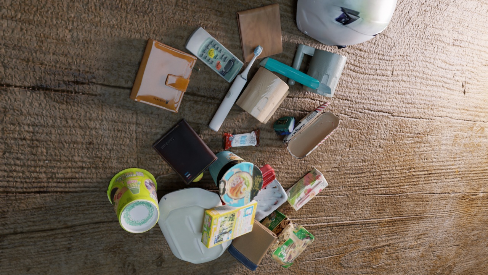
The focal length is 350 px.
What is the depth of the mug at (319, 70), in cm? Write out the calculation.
Edges: (292, 64), (340, 77)
Physical size ≈ 12.2 cm
Size in pixels = √((340 − 292)² + (77 − 64)²) = 50 px
Depth = focal length × physical size / size in pixels = 350 × 12.2 / 50 = 85.4 cm
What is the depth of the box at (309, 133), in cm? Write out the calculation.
Edges: (288, 151), (333, 114)
Physical size ≈ 15.4 cm
Size in pixels = √((333 − 288)² + (151 − 114)²) = 58 px
Depth = focal length × physical size / size in pixels = 350 × 15.4 / 58 = 92.9 cm
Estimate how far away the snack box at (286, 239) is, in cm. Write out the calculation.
Edges: (261, 220), (300, 253)
Physical size ≈ 14.2 cm
Size in pixels = √((300 − 261)² + (253 − 220)²) = 51 px
Depth = focal length × physical size / size in pixels = 350 × 14.2 / 51 = 97.5 cm
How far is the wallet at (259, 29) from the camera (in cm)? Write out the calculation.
Edges: (257, 7), (265, 57)
Physical size ≈ 11.4 cm
Size in pixels = √((265 − 257)² + (57 − 7)²) = 51 px
Depth = focal length × physical size / size in pixels = 350 × 11.4 / 51 = 78.2 cm
